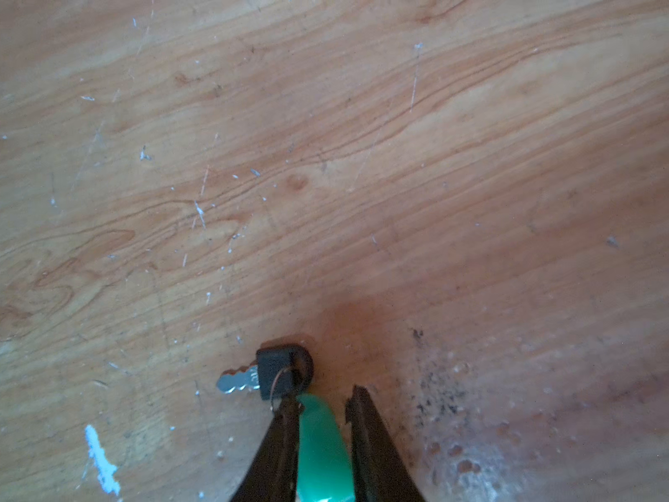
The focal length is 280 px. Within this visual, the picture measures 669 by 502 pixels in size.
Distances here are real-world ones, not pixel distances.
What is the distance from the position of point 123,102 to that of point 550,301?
216 millimetres

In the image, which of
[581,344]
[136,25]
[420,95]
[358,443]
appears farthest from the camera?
[136,25]

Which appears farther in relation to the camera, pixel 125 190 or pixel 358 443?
pixel 125 190

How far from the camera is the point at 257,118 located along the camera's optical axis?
134 millimetres

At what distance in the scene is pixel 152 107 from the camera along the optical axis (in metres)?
0.141

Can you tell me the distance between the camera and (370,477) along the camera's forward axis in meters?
0.066

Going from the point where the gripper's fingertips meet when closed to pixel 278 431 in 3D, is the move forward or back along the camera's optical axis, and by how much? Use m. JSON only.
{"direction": "back", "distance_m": 0.021}

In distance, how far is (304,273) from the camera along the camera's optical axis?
12.0 centimetres

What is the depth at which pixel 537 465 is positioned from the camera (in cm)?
10.1

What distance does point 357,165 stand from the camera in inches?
4.95

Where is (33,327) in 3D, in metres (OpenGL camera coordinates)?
(-0.141, -0.033, -0.128)

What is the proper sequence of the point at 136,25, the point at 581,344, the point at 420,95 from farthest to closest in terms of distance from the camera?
the point at 136,25, the point at 420,95, the point at 581,344

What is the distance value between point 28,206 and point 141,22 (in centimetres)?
11.0

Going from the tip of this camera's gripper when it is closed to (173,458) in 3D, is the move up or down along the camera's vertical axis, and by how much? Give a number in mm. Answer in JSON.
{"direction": "down", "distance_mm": 29}

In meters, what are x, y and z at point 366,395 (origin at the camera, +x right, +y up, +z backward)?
(0.010, -0.043, -0.090)

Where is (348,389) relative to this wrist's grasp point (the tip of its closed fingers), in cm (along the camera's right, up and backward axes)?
(0.7, -0.2, -1.5)

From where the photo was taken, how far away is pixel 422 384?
109mm

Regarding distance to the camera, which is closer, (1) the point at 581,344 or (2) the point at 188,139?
(1) the point at 581,344

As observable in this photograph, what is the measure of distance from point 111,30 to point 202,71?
0.066 metres

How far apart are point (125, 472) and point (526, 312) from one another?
17.1cm

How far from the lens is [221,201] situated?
0.129m

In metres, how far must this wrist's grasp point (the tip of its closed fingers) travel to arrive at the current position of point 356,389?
0.011

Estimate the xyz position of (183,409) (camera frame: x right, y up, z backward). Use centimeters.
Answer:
(-6.3, -6.1, -11.6)

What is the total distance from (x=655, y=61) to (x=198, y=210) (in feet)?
0.680

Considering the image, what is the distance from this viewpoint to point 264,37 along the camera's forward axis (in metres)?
0.141

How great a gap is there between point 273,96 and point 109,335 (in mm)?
128

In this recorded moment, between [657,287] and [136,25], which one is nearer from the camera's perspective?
[657,287]
